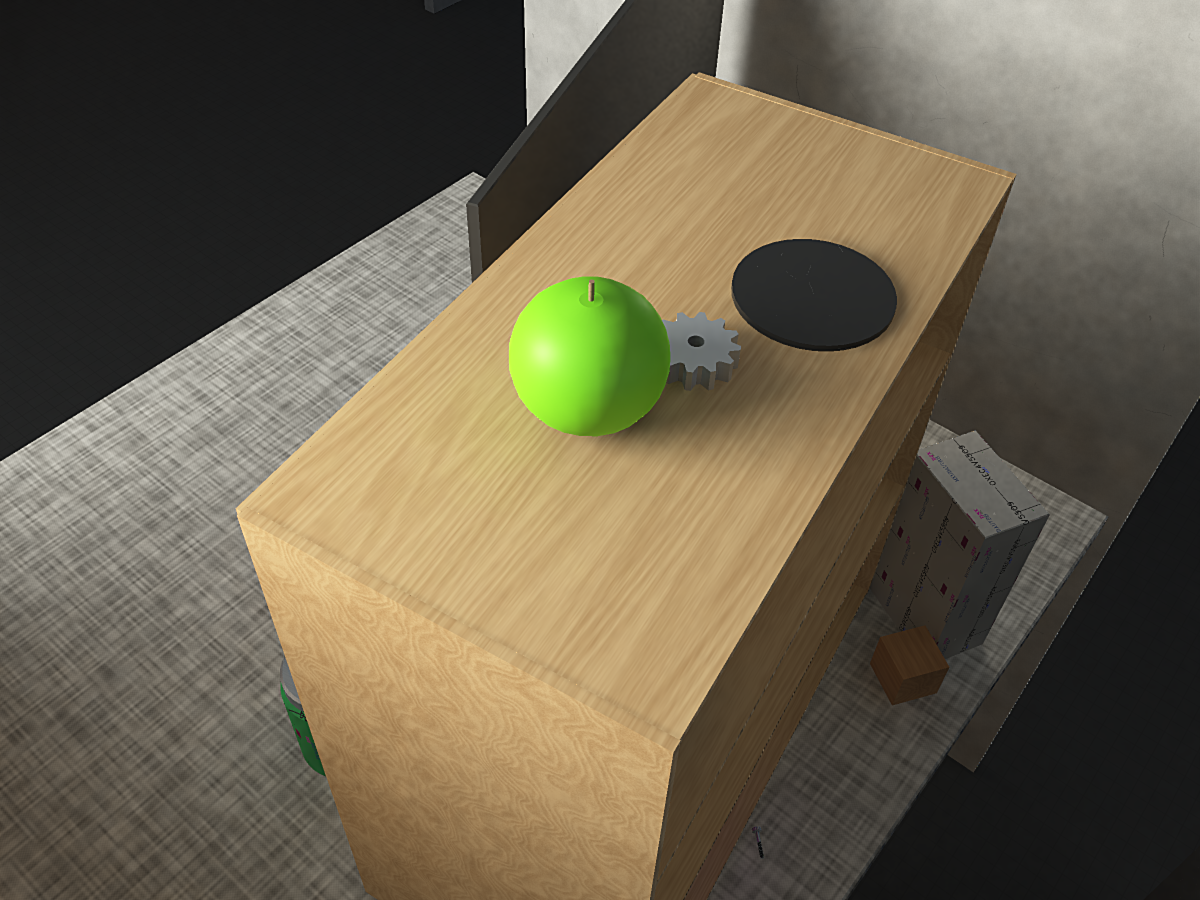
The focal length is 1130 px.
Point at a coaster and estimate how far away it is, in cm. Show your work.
Pixel: (813, 295)
Opposite edges: (732, 281), (895, 308)
Size in the image = sqrt((895 - 732)^2 + (308 - 281)^2) = 165 px
Actual size: about 8.7 cm
Distance = focal length * actual size / size in the image = 1130 * 8.7 / 165 = 59.6 cm
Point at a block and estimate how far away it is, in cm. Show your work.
Pixel: (909, 665)
Opposite edges: (893, 634), (925, 695)
Size in the image = sqrt((925 - 893)^2 + (695 - 634)^2) = 69 px
Actual size: about 5.6 cm
Distance = focal length * actual size / size in the image = 1130 * 5.6 / 69 = 91.7 cm
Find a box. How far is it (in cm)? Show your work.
Pixel: (956, 543)
Opposite edges: (897, 511), (1018, 574)
Size in the image = sqrt((1018 - 897)^2 + (574 - 511)^2) = 136 px
Actual size: about 10.4 cm
Distance = focal length * actual size / size in the image = 1130 * 10.4 / 136 = 86.4 cm
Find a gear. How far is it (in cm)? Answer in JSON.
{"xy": [701, 351], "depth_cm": 55.1}
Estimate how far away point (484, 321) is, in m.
0.58
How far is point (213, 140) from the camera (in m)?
2.68
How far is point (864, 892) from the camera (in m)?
1.52
